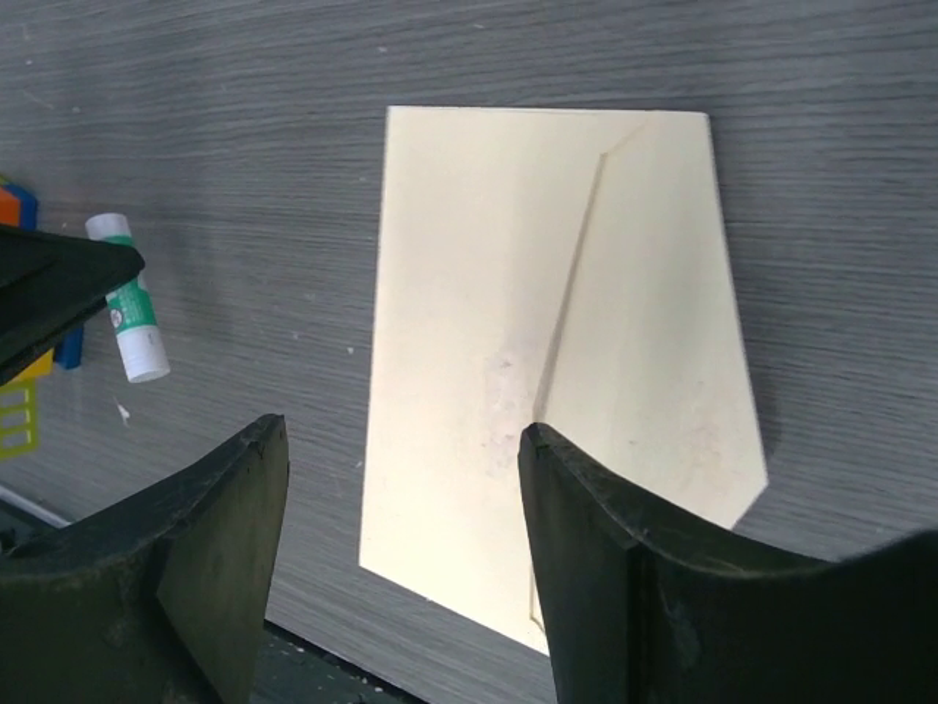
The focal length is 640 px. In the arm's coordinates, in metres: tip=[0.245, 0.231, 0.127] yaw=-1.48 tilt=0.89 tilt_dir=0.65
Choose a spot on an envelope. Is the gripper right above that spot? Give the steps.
Envelope: at (557, 304)
Going straight down, the gripper lands at: (565, 370)
Error right in the picture ~ -0.003 m
Error up in the picture ~ 0.025 m
Picture right, in the arm's axes = (cos(yaw), sin(yaw)) = (cos(-1.48), sin(-1.48)) = (0.091, -0.996)
Picture up, in the arm's axes = (-sin(yaw), cos(yaw)) = (0.996, 0.091)
Move = error right * picture right + error up * picture up = -0.003 * (0.091, -0.996) + 0.025 * (0.996, 0.091) = (0.025, 0.005) m
Goal = tip + move = (0.245, 0.231) + (0.025, 0.005) = (0.270, 0.236) m
Length of the move = sqrt(0.025**2 + 0.005**2) = 0.025 m
Lined up (within 0.02 m)? 0.025 >= 0.02, so no
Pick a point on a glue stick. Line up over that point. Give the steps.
Glue stick: at (139, 338)
Going straight down, the gripper lands at: (565, 370)
Error right in the picture ~ -0.192 m
Error up in the picture ~ 0.004 m
Picture right, in the arm's axes = (cos(yaw), sin(yaw)) = (cos(-1.48), sin(-1.48)) = (0.091, -0.996)
Picture up, in the arm's axes = (-sin(yaw), cos(yaw)) = (0.996, 0.091)
Move = error right * picture right + error up * picture up = -0.192 * (0.091, -0.996) + 0.004 * (0.996, 0.091) = (-0.013, 0.192) m
Goal = tip + move = (0.245, 0.231) + (-0.013, 0.192) = (0.232, 0.423) m
Length of the move = sqrt((-0.013)**2 + 0.192**2) = 0.192 m
Lined up already (within 0.02 m)? 0.192 >= 0.02, so no
